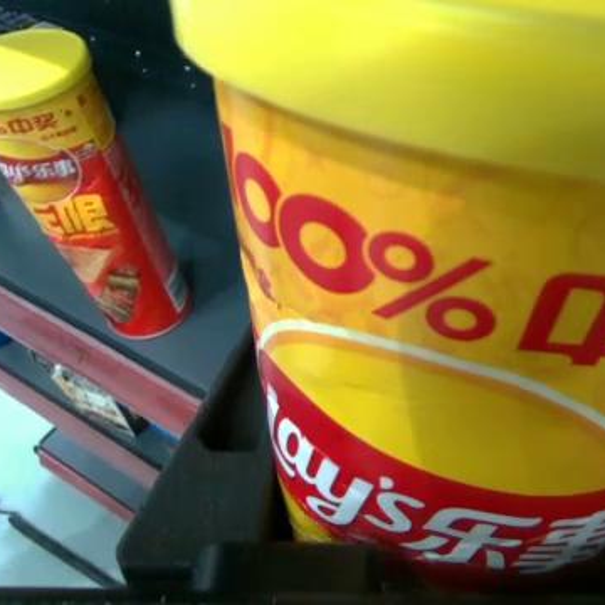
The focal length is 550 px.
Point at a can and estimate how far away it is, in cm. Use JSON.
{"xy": [21, 83], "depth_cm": 26.9}
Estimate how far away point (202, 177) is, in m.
0.585
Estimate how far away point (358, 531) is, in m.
0.072
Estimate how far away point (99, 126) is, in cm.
30.4
